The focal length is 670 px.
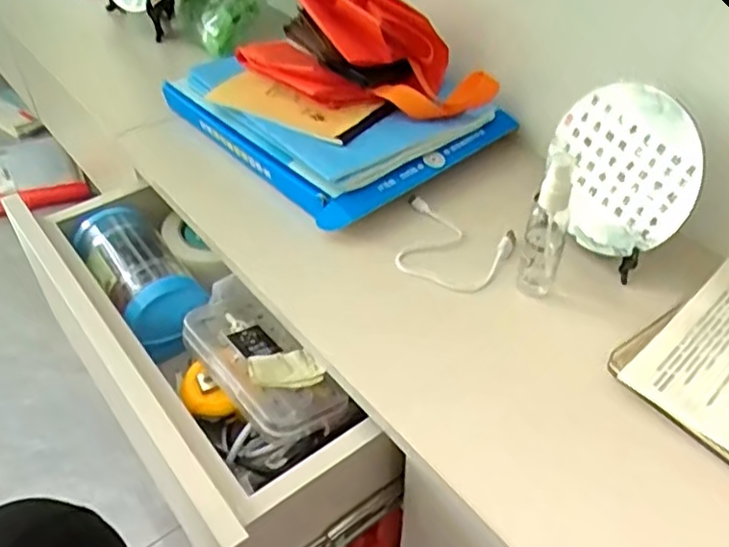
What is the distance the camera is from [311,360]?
0.582m

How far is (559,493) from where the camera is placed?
592mm

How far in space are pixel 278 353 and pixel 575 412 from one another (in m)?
0.265

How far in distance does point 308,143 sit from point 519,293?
0.269 m

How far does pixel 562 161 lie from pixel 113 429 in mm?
852

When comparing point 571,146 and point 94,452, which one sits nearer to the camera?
point 571,146

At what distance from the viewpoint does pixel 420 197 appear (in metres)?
0.677

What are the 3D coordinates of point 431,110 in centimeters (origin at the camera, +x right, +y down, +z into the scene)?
(7.3, -17.8, 73.2)

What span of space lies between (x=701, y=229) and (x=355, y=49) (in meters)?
0.360

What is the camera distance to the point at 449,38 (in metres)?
0.890

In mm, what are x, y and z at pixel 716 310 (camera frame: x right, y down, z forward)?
(280, 30, 534)

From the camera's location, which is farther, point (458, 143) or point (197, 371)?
point (458, 143)

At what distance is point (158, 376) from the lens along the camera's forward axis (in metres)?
0.550

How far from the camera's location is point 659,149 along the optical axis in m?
0.538

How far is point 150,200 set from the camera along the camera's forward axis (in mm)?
881

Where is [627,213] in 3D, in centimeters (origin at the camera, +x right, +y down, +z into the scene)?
(22.1, -5.1, 56.3)

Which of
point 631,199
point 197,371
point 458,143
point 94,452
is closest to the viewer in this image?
point 631,199

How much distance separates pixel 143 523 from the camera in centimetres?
111.1

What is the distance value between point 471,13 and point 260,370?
0.589 metres

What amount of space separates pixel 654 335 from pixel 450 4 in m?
0.578

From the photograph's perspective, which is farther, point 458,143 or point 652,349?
point 458,143

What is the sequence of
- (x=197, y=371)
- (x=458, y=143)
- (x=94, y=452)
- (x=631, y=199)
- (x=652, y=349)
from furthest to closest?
(x=94, y=452) > (x=458, y=143) > (x=197, y=371) > (x=631, y=199) > (x=652, y=349)

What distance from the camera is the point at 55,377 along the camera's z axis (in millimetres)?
1178
